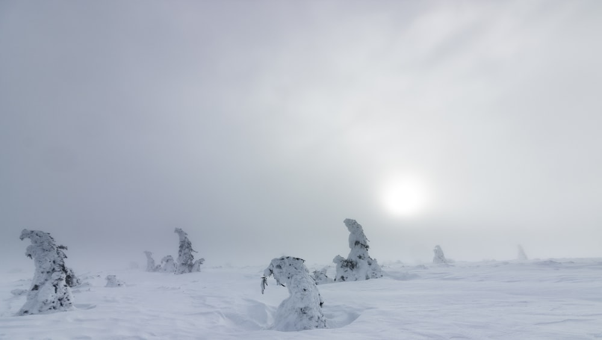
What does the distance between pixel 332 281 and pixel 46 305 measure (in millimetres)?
12132

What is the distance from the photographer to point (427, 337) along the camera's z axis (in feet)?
13.0

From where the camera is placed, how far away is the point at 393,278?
1462 cm

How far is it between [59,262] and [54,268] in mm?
249

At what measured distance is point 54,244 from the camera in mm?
8984

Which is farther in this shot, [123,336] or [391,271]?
[391,271]

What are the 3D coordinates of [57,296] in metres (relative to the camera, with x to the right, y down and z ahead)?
(-7.12, 3.70, 7.77)

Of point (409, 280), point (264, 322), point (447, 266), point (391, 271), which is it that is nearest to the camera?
point (264, 322)

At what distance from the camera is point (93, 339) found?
457 cm

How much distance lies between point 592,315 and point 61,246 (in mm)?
14107

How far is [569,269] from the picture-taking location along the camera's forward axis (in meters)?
11.5

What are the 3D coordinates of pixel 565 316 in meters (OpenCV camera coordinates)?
(4.62, 2.56, 4.64)

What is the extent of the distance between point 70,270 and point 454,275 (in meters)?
19.7

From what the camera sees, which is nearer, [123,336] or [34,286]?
[123,336]

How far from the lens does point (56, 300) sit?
7.67 meters

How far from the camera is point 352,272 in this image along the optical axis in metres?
14.9

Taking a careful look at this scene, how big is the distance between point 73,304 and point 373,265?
13.0 metres

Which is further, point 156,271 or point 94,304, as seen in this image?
point 156,271

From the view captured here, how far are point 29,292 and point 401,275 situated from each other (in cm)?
1534

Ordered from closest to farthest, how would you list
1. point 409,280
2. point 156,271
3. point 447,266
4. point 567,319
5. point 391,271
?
point 567,319
point 409,280
point 391,271
point 447,266
point 156,271

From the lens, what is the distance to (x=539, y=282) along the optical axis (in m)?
8.79

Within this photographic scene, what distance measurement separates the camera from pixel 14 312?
25.0 ft

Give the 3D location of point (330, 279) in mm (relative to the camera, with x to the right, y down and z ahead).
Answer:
(1719, 6322, 15328)
